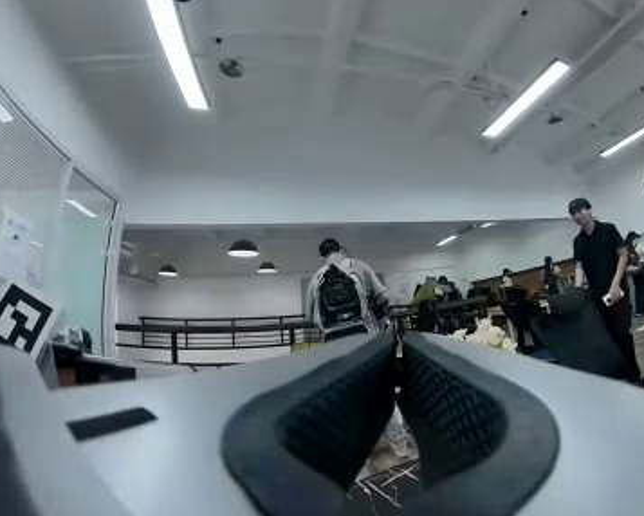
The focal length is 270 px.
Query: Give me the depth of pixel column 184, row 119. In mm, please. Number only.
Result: 3417
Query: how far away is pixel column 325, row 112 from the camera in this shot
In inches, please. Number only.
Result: 136.5
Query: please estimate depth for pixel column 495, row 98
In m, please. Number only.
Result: 2.171
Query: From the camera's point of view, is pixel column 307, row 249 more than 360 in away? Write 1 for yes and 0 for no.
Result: 0
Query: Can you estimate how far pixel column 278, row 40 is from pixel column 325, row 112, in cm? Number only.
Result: 122.1
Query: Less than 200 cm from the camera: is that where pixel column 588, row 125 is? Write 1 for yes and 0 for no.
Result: 0
